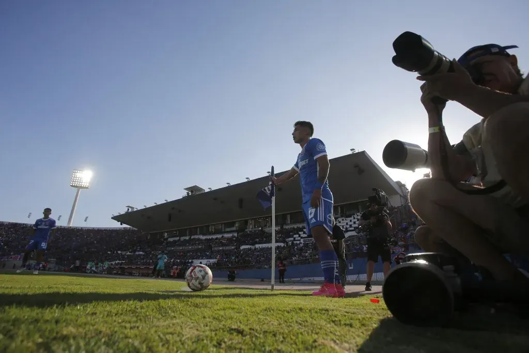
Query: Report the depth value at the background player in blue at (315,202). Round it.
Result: 9 feet
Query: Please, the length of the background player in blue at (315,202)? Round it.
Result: 5 feet
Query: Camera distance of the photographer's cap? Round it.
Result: 5 feet
